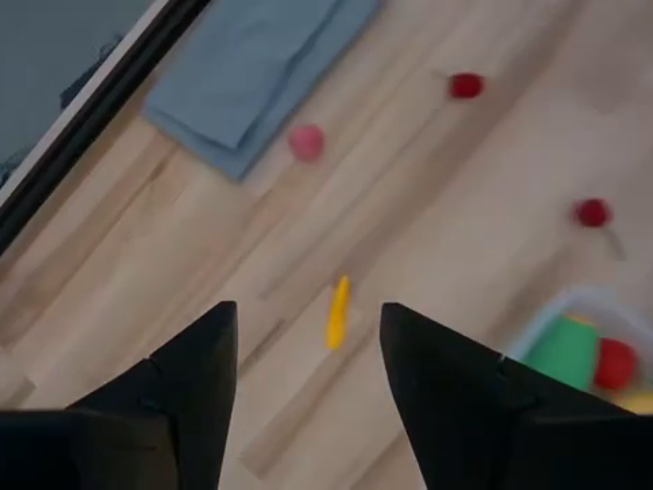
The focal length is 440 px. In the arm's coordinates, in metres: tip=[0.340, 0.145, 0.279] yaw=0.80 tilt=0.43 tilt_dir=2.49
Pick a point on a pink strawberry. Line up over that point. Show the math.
Pink strawberry: pixel (306, 142)
Going straight down, the gripper lands at: (300, 296)
Gap right in the picture: about 0.007 m
Gap up in the picture: about 0.134 m
Picture right, in the arm's axes = (cos(yaw), sin(yaw)) = (cos(0.80), sin(0.80)) = (0.697, 0.717)
Picture up, in the arm's axes = (-sin(yaw), cos(yaw)) = (-0.717, 0.697)
Move = gap right * picture right + gap up * picture up = 0.007 * (0.697, 0.717) + 0.134 * (-0.717, 0.697) = (-0.091, 0.098) m
Target = tip + move = (0.340, 0.145) + (-0.091, 0.098) = (0.249, 0.243) m
Distance to move = sqrt((-0.091)^2 + 0.098^2) = 0.134 m
Lined up already (within 0.02 m)? 0.134 >= 0.02, so no
